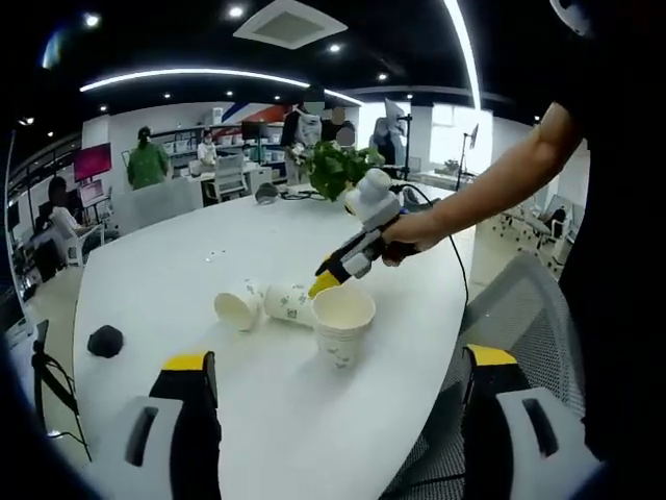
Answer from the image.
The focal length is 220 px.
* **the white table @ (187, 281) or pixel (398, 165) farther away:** Pixel (398, 165)
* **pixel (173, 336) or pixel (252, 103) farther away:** Pixel (252, 103)
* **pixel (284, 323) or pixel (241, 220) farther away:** Pixel (241, 220)
